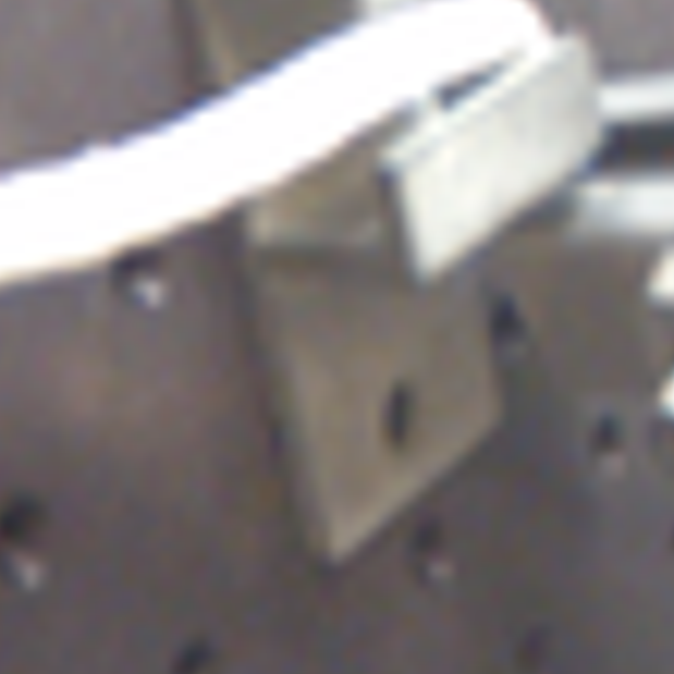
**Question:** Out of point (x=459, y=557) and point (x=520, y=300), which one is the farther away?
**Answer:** point (x=459, y=557)

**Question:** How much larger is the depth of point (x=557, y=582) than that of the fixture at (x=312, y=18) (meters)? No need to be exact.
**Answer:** 0.05 m

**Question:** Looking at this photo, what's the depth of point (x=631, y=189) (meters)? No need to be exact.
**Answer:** 0.12 m

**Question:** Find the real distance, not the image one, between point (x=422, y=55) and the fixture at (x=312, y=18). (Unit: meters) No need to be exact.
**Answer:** 0.01 m

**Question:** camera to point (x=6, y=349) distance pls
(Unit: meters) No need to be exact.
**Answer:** 0.12 m

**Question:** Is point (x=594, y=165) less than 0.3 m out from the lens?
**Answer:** yes

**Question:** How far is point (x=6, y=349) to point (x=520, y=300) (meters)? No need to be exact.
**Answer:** 0.05 m

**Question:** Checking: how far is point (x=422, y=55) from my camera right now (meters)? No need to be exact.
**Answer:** 0.12 m

